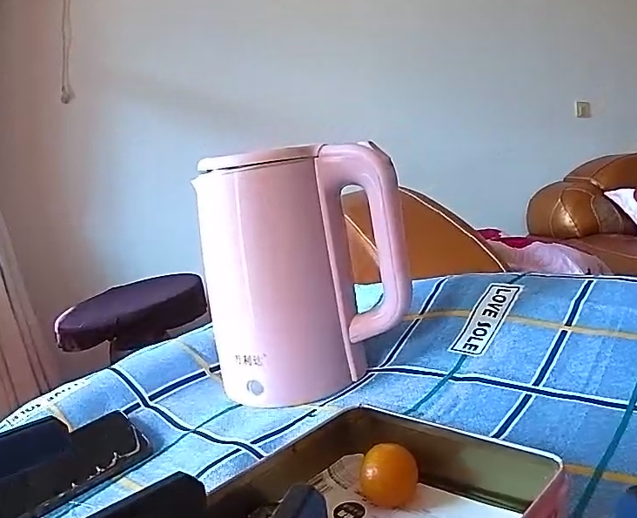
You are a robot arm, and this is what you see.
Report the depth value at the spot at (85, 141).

Around 2.20 m.

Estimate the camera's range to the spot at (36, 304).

Around 2.25 m.

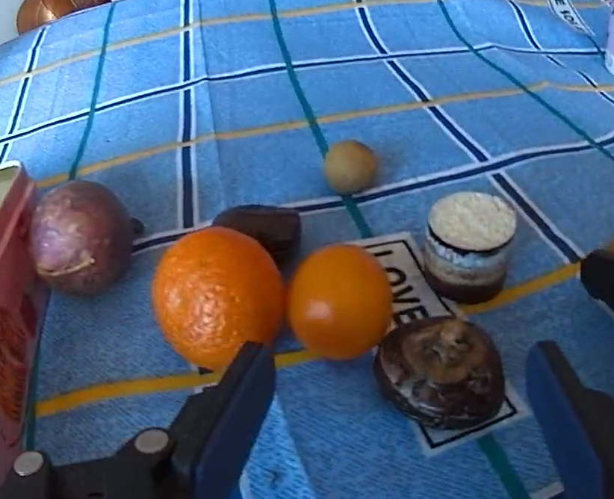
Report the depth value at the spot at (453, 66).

Around 0.32 m.

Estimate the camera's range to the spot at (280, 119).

Around 0.28 m.

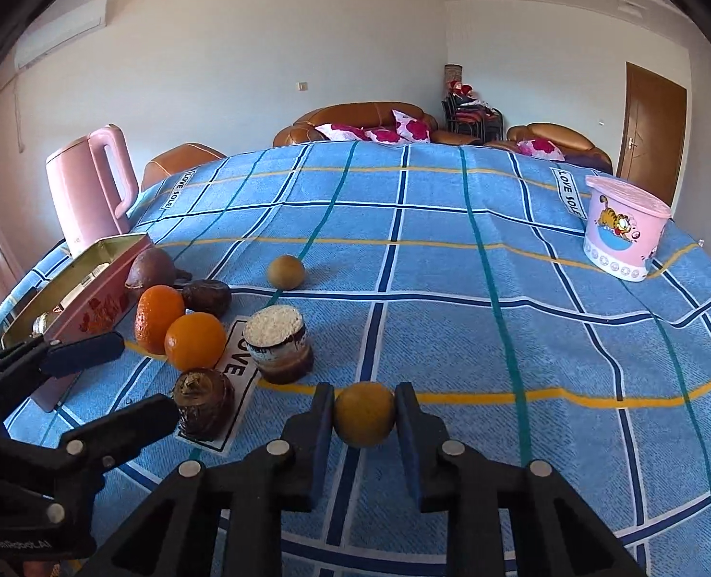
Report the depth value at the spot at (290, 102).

Around 2.30 m.

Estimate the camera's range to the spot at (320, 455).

Around 0.08 m.

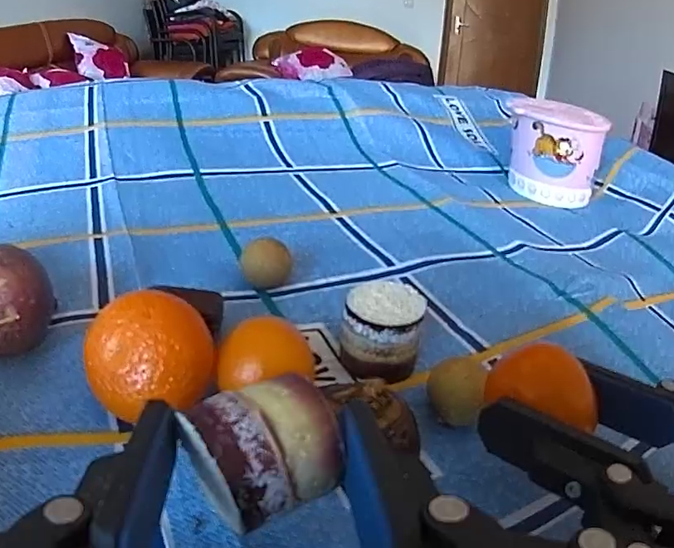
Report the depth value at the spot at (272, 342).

Around 0.17 m.

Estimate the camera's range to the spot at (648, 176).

Around 0.43 m.

